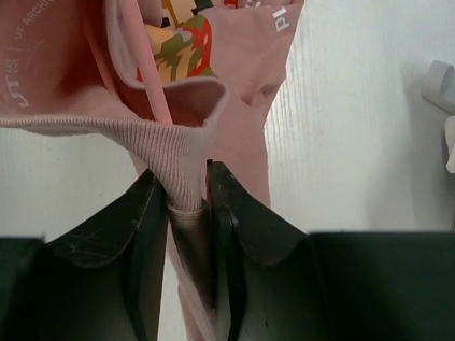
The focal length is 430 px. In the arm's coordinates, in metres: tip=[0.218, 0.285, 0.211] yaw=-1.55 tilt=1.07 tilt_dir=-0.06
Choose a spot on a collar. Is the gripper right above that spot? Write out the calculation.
Collar: pixel (169, 150)
Going straight down, the gripper lands at: (186, 169)
Offset right in the picture ≈ -0.009 m
Offset up in the picture ≈ 0.002 m
Picture right, in the arm's axes = (cos(yaw), sin(yaw)) = (cos(-1.55), sin(-1.55)) = (0.021, -1.000)
Picture up, in the arm's axes = (-sin(yaw), cos(yaw)) = (1.000, 0.021)
Move = offset right × picture right + offset up × picture up = -0.009 × (0.021, -1.000) + 0.002 × (1.000, 0.021) = (0.002, 0.009) m
New position = tip + move = (0.218, 0.285) + (0.002, 0.009) = (0.220, 0.294) m
Distance to move = √(0.002² + 0.009²) = 0.009 m
Lined up (within 0.02 m)? 0.009 < 0.02, so yes
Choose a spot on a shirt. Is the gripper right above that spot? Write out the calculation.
Shirt: pixel (246, 15)
Going straight down, the gripper lands at: (186, 169)
Offset right in the picture ≈ 0.070 m
Offset up in the picture ≈ 0.138 m
Picture right, in the arm's axes = (cos(yaw), sin(yaw)) = (cos(-1.55), sin(-1.55)) = (0.021, -1.000)
Picture up, in the arm's axes = (-sin(yaw), cos(yaw)) = (1.000, 0.021)
Move = offset right × picture right + offset up × picture up = 0.070 × (0.021, -1.000) + 0.138 × (1.000, 0.021) = (0.139, -0.067) m
New position = tip + move = (0.218, 0.285) + (0.139, -0.067) = (0.357, 0.218) m
Distance to move = √(0.139² + (-0.067)²) = 0.154 m
Lined up (within 0.02 m)? 0.154 ≥ 0.02, so no
